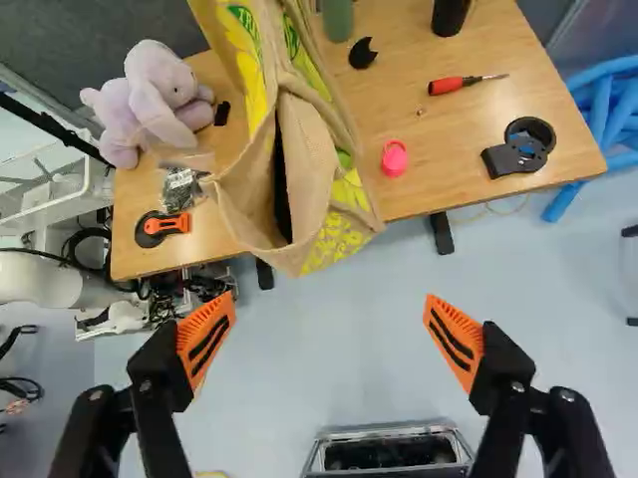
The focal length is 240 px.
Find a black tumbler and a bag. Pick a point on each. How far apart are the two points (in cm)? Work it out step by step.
Black tumbler: pixel (449, 15), depth ≈ 49.5 cm
Bag: pixel (295, 164), depth ≈ 23.5 cm
Gap in the image plane ≈ 51.3 cm
Depth gap = 49.5 - 23.5 = 26.0 cm
Total distance = √(gap in the image plane² + depth gap²) = √(51.3² + 26.0²) = 57.5 cm
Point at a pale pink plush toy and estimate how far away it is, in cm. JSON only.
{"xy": [160, 100], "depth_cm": 47.5}
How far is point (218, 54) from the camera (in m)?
0.44
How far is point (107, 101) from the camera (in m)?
0.51
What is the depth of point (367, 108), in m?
0.53
